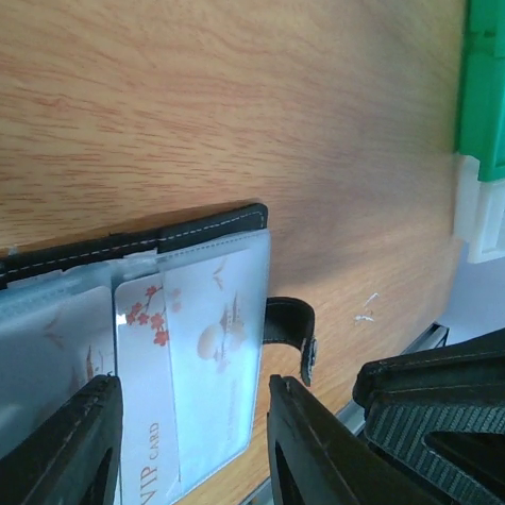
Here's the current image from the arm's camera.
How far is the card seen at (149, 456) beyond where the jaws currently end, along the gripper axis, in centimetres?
1.5 centimetres
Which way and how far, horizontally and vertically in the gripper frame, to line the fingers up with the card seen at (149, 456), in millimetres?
left: 14 millimetres, down: 39 millimetres
